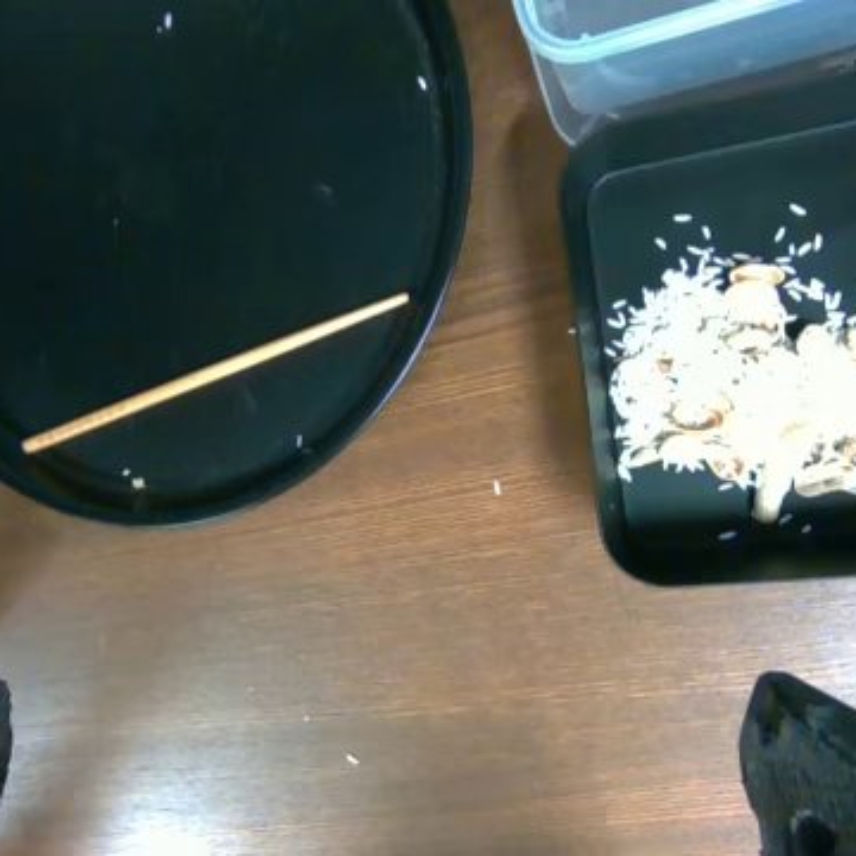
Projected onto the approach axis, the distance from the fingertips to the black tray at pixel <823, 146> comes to 26.5 cm.
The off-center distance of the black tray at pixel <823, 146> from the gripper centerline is 18.5 cm to the right.
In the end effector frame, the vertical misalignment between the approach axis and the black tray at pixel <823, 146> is 4.5 cm up.
